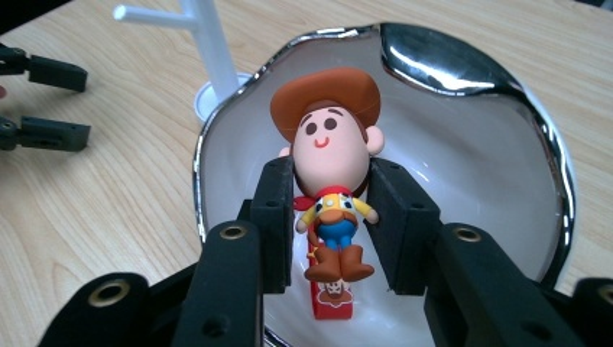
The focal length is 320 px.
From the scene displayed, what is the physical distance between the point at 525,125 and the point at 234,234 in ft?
0.289

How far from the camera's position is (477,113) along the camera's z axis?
0.101 meters

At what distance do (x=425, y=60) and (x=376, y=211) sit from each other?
0.160 feet

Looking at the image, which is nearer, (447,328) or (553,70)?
(447,328)

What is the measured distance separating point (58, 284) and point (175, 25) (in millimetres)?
171

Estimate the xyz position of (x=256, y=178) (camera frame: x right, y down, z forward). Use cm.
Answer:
(-2.6, 0.3, 16.4)

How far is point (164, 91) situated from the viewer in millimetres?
280

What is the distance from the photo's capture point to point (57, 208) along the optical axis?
22.2 cm

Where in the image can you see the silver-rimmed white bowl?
(463, 166)

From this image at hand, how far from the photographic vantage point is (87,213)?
218 mm

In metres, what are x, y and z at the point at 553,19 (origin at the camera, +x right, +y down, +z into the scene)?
(0.220, -0.137, 0.279)

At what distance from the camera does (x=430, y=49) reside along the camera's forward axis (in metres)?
0.096

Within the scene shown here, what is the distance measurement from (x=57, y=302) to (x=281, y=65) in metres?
0.192

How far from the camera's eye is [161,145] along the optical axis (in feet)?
0.808

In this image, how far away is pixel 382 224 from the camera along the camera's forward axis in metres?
0.089

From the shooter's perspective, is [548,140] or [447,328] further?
[548,140]

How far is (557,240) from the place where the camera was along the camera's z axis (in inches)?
3.20

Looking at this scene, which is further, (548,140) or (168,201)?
(168,201)
